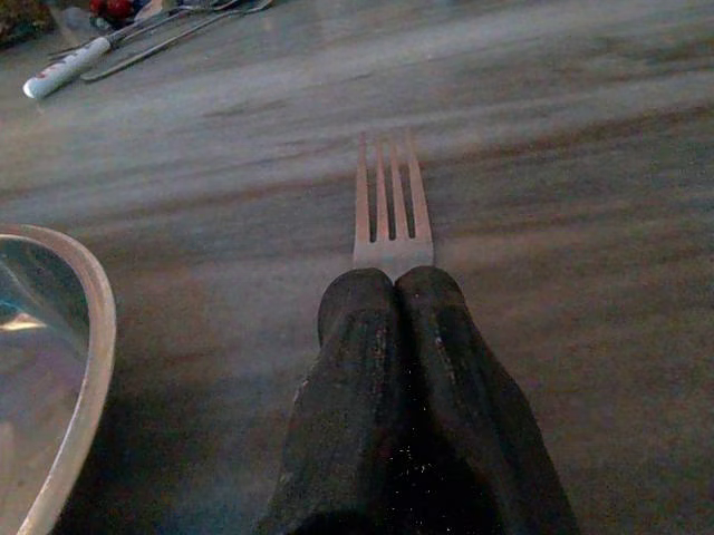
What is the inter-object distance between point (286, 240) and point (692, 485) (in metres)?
0.11

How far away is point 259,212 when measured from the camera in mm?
151

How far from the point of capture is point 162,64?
0.29 meters

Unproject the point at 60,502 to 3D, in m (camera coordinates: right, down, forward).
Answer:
(-0.045, 0.036, 0.067)

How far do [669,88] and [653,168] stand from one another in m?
0.05

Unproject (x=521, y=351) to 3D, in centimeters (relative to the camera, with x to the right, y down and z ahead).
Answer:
(3.5, 2.0, 9.6)

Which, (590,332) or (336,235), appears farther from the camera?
(336,235)

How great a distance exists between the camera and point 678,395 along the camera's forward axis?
8.5cm

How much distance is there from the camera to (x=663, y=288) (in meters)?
0.10

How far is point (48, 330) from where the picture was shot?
4.74 inches

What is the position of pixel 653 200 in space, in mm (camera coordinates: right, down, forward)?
(80, -16, 122)

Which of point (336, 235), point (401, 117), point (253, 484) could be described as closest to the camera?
point (253, 484)

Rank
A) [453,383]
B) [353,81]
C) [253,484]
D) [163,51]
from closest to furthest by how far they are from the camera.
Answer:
[453,383], [253,484], [353,81], [163,51]

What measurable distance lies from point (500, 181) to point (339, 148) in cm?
6.2

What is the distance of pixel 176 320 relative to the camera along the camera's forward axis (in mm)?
122

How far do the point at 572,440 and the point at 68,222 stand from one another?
0.18m

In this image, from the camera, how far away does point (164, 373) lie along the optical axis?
0.362 feet

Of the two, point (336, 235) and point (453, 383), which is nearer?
point (453, 383)

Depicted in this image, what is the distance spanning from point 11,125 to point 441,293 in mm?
289

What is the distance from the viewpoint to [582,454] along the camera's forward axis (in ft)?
0.26

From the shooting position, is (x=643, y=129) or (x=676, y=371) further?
(x=643, y=129)

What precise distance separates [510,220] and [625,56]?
111mm

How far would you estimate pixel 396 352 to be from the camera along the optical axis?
71mm
